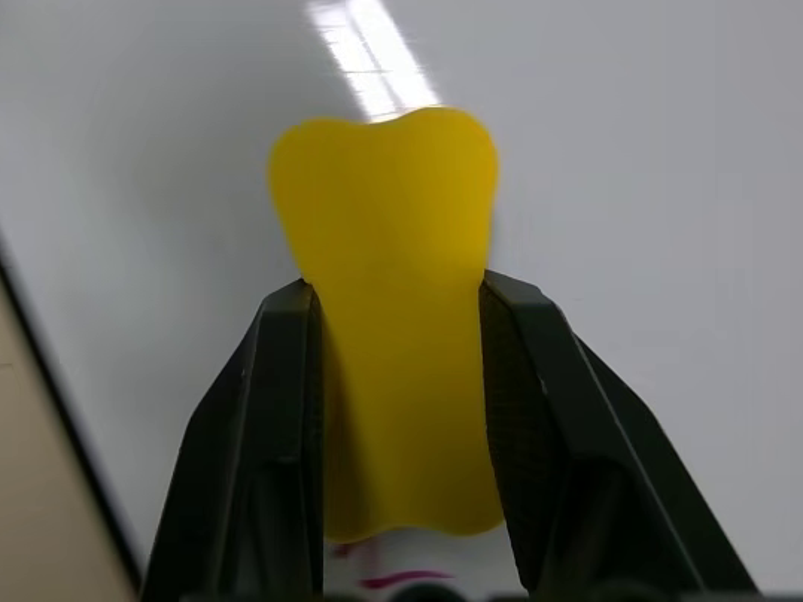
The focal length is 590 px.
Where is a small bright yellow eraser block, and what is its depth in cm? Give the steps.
Position in the image: (383, 206)
Opposite edges: (380, 124), (405, 524)
Apparent size = sqrt((405 - 380)**2 + (524 - 124)**2) = 401 px
Actual size ~ 6.1 cm
Distance from the camera = focal length * actual size / apparent size = 590 * 6.1 / 401 = 9.0 cm
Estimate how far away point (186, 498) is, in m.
0.06
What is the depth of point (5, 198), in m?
0.13
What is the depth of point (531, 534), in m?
0.07
